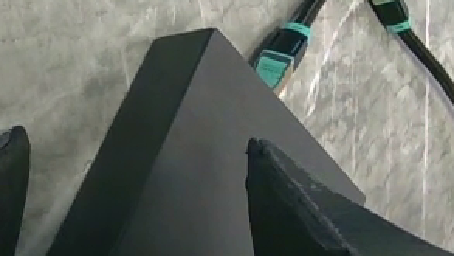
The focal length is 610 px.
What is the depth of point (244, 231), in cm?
16.6
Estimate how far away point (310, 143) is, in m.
0.20
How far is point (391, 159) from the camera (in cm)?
29.3
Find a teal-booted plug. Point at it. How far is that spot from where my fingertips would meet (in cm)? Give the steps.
Where the fingertips would meet: at (134, 149), depth ≈ 14.9 cm
Teal-booted plug: at (282, 50), depth ≈ 22.9 cm
Forward = object depth − fingertip depth = 22.9 − 14.9 = 8.0 cm
Right of the fingertips ≈ 5.3 cm
Down from the fingertips ≈ -2.8 cm
Distance = √(forward² + right² + down²) = √(8.0² + 5.3² + (-2.8)²) = 10.0 cm
